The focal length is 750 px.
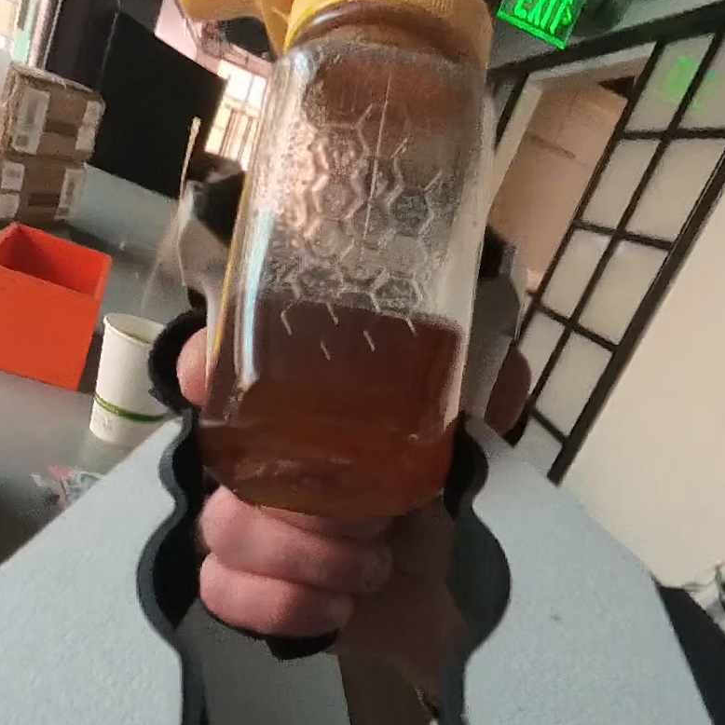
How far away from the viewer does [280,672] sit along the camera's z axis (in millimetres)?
471

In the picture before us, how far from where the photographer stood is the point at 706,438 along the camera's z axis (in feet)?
7.78

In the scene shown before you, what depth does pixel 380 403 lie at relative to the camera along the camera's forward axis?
0.12 metres

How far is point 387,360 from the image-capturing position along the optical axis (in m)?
0.12

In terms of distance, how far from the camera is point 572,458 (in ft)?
9.79
